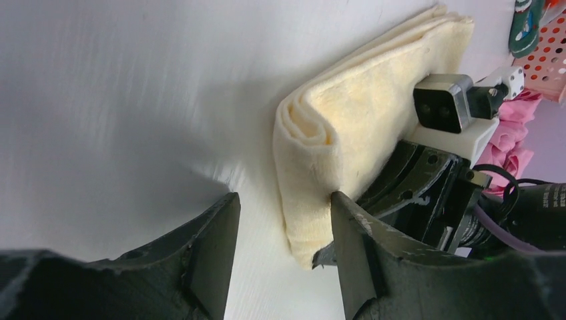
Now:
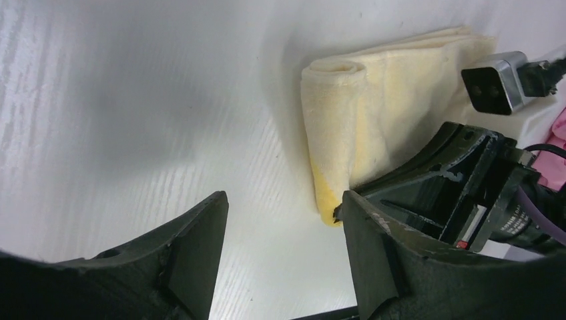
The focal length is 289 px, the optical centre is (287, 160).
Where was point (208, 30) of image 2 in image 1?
[117, 159]
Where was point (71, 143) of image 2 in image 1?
out of view
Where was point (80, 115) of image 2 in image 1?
out of view
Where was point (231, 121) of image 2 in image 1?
hidden
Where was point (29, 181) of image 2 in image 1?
out of view
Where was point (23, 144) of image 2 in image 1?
out of view
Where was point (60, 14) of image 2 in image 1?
out of view
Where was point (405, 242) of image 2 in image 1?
on the gripper
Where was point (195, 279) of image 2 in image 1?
on the gripper
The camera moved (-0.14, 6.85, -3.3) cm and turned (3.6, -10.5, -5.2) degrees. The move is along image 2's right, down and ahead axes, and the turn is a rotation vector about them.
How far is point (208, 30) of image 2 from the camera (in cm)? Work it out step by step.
Match in image 1: (117, 159)
Lens distortion: small
Without the rotation = (117, 159) rotated by (-3.6, 10.5, 5.2) degrees = (182, 165)
Disparity in y = 165 − 30 = 135 px
Pixels from centre = 165 − 160 = 5 px
Depth = (focal length × move down − pixels from centre × move ahead) / disparity = (289 × 6.85 − 5 × (-3.3)) / 135 = (1979.65 − (-16.5)) / 135 = 1996.15 / 135 = 14.8 cm
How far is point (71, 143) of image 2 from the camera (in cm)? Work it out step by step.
Match in image 1: out of view, so can't triangulate
Depth ≈ 13.3 cm
